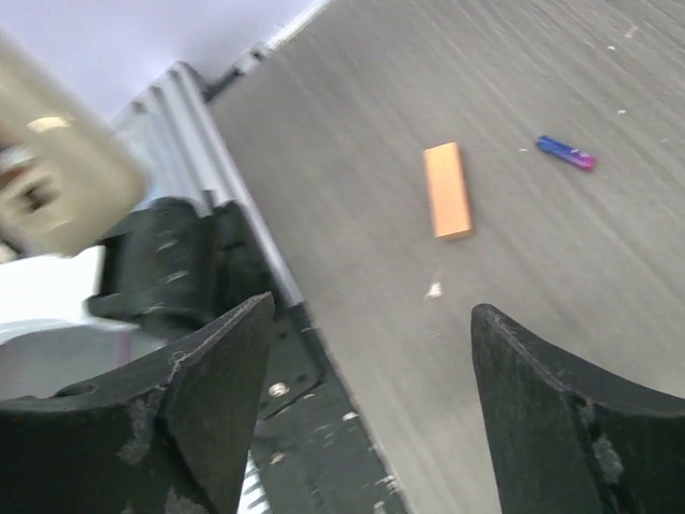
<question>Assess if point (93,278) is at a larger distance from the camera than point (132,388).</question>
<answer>yep</answer>
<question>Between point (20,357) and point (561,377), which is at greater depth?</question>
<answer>point (20,357)</answer>
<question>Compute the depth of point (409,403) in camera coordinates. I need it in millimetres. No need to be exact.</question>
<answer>Approximately 336 millimeters.</answer>
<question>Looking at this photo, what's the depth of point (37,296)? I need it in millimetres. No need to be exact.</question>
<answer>Around 332 millimeters.</answer>
